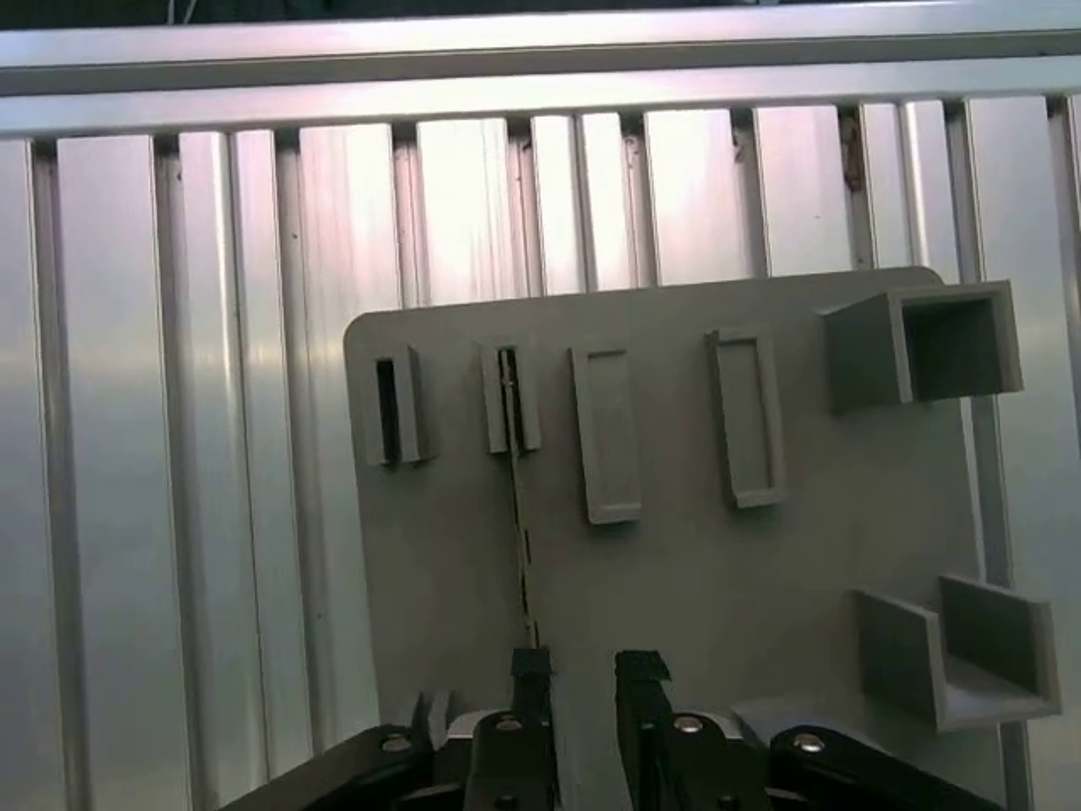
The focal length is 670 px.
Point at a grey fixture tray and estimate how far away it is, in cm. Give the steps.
Location: (718, 490)
Endpoints: (368, 578), (972, 527)
Apparent span = sqrt((972 - 368)^2 + (578 - 527)^2) = 606 px
Actual span: about 20.5 cm
Distance from the camera = focal length * actual span / apparent span = 670 * 20.5 / 606 = 22.7 cm
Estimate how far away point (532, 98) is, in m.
0.232
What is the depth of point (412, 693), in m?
0.215
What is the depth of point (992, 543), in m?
0.237
